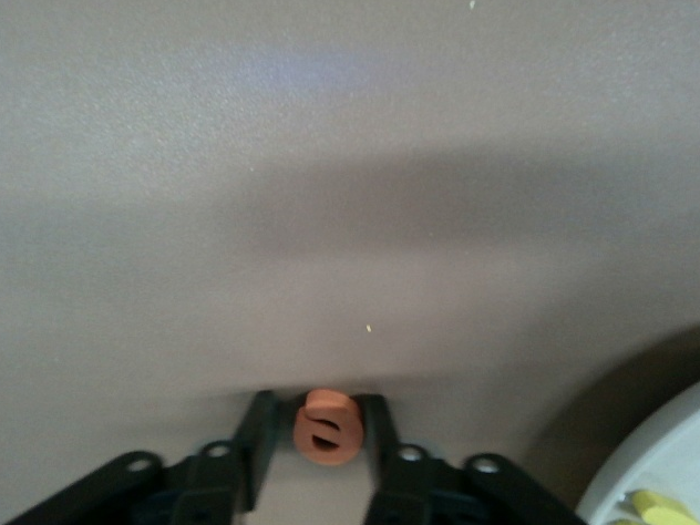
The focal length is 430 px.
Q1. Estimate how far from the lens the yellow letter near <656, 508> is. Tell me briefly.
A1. Maybe 5.8 inches.

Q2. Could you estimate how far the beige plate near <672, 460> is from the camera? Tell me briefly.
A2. 5.8 inches or so.

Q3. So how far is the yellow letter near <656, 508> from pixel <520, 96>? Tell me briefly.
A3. 5.8 inches

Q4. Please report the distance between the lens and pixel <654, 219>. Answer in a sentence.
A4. Pixel <654, 219> sits about 5.3 inches away.

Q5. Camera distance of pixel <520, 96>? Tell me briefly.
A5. Around 5.1 inches.

